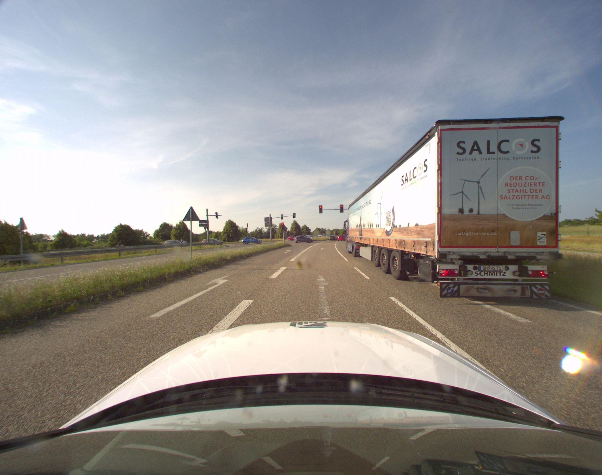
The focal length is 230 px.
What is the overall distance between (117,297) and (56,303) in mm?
1106

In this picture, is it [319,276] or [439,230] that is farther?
[319,276]

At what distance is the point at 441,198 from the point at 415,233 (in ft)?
4.67

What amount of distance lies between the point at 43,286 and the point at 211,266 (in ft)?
20.5

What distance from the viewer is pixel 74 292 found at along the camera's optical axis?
5192mm

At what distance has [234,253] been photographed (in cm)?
1492

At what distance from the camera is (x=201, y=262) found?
1087 centimetres

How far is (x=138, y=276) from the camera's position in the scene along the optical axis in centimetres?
704

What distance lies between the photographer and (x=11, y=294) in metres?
4.37

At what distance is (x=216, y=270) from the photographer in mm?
10414

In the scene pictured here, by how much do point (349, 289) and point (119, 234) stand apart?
79.4m

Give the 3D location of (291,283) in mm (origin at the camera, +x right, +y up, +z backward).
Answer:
(-452, -1520, -7402)

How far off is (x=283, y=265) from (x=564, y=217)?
384 inches

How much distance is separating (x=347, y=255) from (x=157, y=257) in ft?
48.3

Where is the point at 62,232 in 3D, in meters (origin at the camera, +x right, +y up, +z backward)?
(-69.14, 0.98, -64.04)

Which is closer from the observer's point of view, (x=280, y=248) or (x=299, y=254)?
(x=299, y=254)

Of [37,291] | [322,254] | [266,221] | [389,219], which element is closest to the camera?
[37,291]

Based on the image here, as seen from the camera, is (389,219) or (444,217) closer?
(444,217)

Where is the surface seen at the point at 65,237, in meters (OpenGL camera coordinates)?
(-68.29, -0.44, -64.09)

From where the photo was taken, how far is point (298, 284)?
23.3ft

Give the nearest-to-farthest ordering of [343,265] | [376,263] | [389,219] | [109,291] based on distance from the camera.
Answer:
[109,291]
[389,219]
[376,263]
[343,265]

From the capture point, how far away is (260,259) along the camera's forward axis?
15.2 meters

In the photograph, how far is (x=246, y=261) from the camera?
46.5 ft
